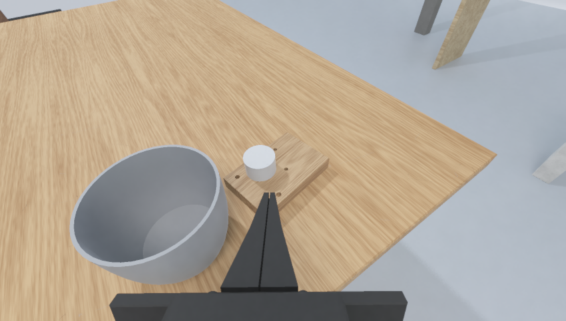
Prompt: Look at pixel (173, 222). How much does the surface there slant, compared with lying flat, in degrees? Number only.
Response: 0

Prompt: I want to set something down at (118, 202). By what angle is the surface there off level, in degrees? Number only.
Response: 85

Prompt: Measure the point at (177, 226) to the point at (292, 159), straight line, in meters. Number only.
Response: 0.168

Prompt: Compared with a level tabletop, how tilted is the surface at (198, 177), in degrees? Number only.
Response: 83

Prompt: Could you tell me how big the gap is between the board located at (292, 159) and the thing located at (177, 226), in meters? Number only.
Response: 0.024

